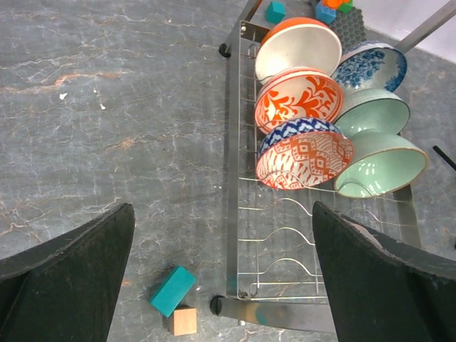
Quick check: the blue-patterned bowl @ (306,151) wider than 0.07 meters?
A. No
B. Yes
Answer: B
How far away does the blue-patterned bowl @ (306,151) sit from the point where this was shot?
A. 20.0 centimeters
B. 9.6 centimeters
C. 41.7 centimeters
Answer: C
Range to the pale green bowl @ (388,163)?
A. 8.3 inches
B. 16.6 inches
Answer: B
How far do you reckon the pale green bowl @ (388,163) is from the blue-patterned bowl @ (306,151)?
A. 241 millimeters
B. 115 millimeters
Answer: B
